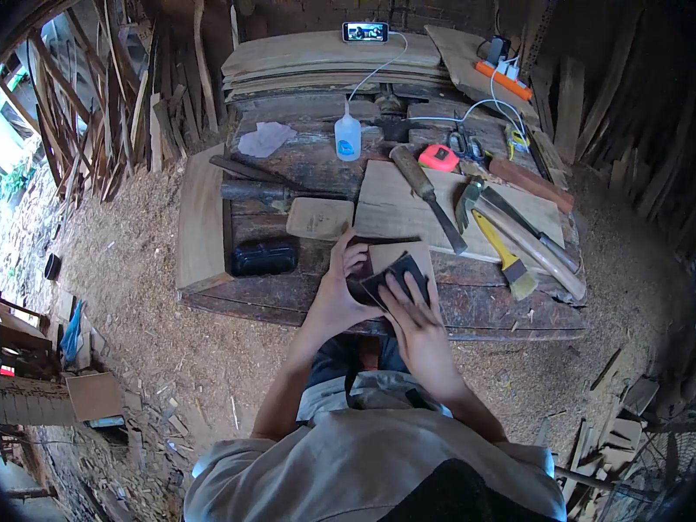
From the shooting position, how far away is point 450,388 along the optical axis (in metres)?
0.300

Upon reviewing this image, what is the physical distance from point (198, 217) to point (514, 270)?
555 millimetres

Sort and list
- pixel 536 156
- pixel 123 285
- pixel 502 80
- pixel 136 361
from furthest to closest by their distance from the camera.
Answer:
pixel 123 285, pixel 136 361, pixel 502 80, pixel 536 156

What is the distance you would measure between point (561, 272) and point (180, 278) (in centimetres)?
66.8

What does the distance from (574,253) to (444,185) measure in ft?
1.116

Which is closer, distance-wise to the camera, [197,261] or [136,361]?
[197,261]

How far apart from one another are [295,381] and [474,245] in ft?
1.188

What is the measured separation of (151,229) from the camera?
4.685ft

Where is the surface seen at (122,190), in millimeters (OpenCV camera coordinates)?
(-1904, -605, 1585)

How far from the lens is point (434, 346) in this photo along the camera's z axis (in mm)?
307

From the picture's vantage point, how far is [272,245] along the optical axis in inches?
17.10

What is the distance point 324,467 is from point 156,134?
2.256m

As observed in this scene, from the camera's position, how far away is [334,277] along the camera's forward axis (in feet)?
1.159

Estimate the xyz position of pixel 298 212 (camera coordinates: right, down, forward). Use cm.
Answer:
(-8.0, -7.7, 41.7)

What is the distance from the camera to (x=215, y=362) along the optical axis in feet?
3.887

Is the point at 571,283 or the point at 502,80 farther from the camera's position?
the point at 502,80

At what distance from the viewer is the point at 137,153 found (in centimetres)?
156.5

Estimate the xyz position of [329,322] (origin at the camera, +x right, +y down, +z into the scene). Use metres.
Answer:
(-0.025, 0.083, 0.352)

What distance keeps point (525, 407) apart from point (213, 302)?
5.137 feet

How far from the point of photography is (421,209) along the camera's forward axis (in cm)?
43.7

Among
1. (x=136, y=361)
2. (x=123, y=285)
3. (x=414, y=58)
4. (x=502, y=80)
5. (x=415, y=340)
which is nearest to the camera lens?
(x=415, y=340)

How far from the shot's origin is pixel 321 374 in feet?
1.982

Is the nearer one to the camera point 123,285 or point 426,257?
point 426,257
